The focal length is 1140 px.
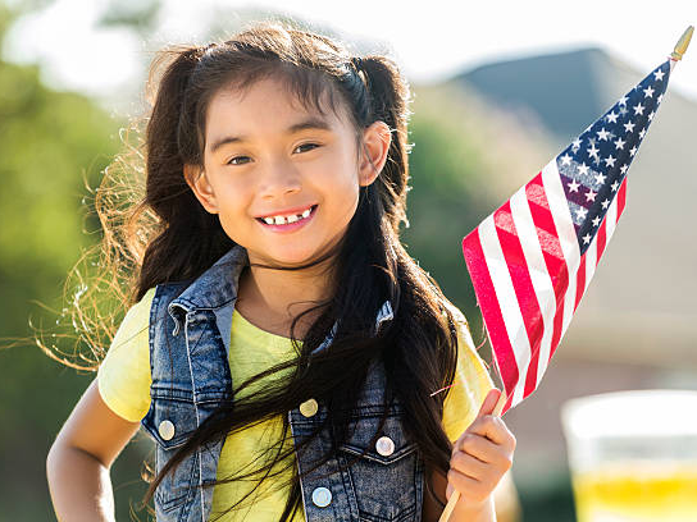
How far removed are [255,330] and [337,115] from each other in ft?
1.56

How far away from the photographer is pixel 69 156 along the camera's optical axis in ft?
42.2

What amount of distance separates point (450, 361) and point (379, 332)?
0.16m

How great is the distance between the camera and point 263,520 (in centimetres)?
222

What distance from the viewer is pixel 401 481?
2.26 metres

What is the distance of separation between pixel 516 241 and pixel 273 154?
53cm

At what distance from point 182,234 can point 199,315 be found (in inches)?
13.4

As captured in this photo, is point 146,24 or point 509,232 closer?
point 509,232

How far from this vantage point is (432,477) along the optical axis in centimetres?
230

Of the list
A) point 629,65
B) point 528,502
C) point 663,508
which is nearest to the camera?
point 663,508

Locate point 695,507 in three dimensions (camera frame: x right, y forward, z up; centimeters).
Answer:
(90, 295, -64)

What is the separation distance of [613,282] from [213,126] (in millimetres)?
13199

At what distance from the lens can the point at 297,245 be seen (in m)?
2.28

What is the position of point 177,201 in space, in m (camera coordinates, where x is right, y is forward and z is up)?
(-0.40, 2.65, 0.14)

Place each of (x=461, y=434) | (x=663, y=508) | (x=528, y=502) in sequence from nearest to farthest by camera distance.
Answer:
(x=461, y=434) < (x=663, y=508) < (x=528, y=502)

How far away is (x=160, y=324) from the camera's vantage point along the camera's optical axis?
7.89 feet

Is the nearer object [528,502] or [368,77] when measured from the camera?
[368,77]

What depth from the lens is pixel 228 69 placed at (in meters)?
2.35

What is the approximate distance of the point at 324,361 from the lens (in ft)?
7.45

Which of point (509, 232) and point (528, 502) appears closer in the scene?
point (509, 232)

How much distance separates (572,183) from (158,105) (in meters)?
0.94

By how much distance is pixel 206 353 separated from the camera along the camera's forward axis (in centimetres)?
233

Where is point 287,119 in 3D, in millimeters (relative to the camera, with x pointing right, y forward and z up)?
(-119, 2243, 278)
